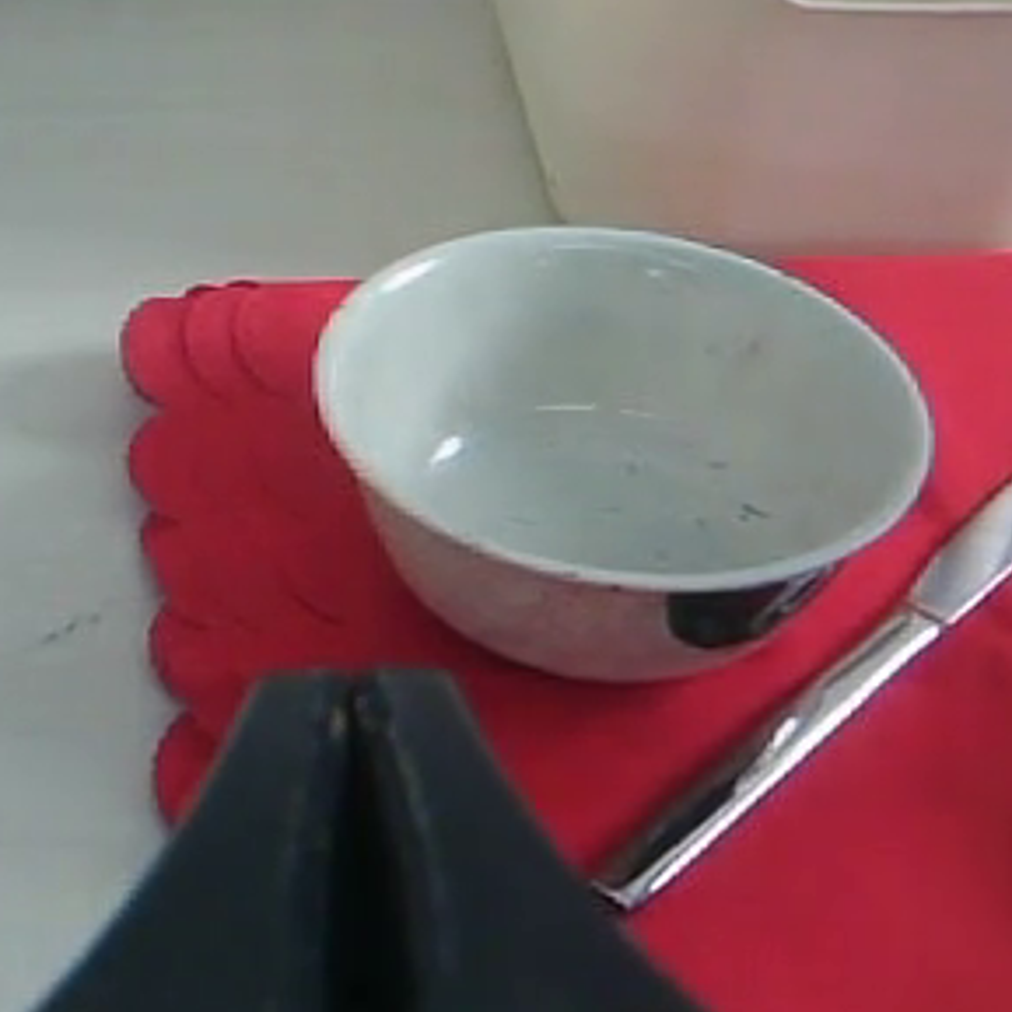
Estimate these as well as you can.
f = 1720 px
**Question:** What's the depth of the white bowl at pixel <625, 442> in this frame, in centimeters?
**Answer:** roughly 40.4 centimeters

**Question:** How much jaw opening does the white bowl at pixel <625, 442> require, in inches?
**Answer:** roughly 4.4 inches

